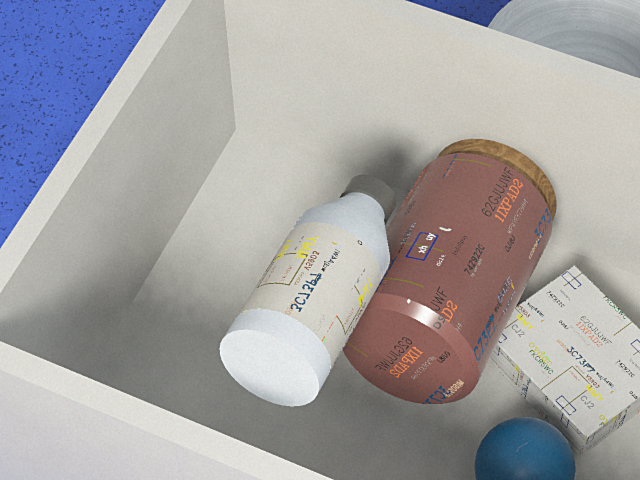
Query: whats closer to the camera the bottle @ column 312, row 296 or the box @ column 573, row 359
Result: The closer one is the bottle.
Query: How much distance separates the camera from the jar @ column 453, row 272? I need it in cm. A rough figure will do.
Result: It's roughly 85 centimeters from the lens.
Query: The spot at column 496, row 439 is how far from the camera? I need it in cm. A rough figure will do.
Result: About 85 centimeters from the camera.
Query: How much distance separates the camera from the spot at column 133, row 93? I need it in cm. A rough figure will do.
Result: Maybe 84 centimeters.
Query: Work out how far the spot at column 377, row 434 is from the camera's viewpoint. I need it in cm. A rough figure will do.
Result: About 91 centimeters from the camera.
